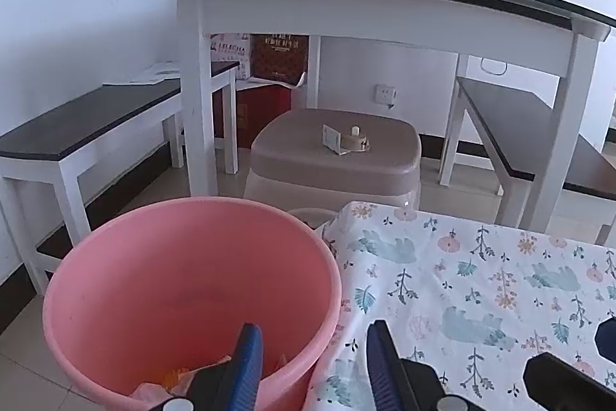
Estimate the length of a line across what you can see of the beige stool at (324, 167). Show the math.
Real size ~ 26.6 cm
Opposite edges: (248, 163), (420, 174)
Size in pixels = sqrt((420 - 248)**2 + (174 - 163)**2) = 172 px
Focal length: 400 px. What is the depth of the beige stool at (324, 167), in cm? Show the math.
Distance from the camera = focal length * real size / size in pixels = 400 * 26.6 / 172 = 61.9 cm
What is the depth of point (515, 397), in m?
0.24
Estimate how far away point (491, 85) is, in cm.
126.4
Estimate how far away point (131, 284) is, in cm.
34.8
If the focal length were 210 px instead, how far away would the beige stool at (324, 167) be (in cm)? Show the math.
Distance from the camera = focal length * real size / size in pixels = 210 * 26.6 / 172 = 32.5 cm
